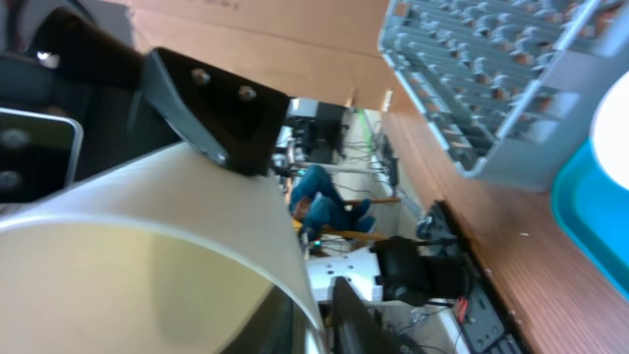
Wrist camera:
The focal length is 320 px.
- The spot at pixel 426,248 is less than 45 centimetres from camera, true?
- No
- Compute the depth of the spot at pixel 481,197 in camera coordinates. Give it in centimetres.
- Around 49.7 centimetres
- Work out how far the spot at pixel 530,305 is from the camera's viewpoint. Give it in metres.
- Around 0.392 metres
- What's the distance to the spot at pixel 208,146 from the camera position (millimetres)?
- Around 107 millimetres
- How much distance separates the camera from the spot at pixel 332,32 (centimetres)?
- Around 81.7 centimetres
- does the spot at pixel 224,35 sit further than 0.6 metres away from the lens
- Yes
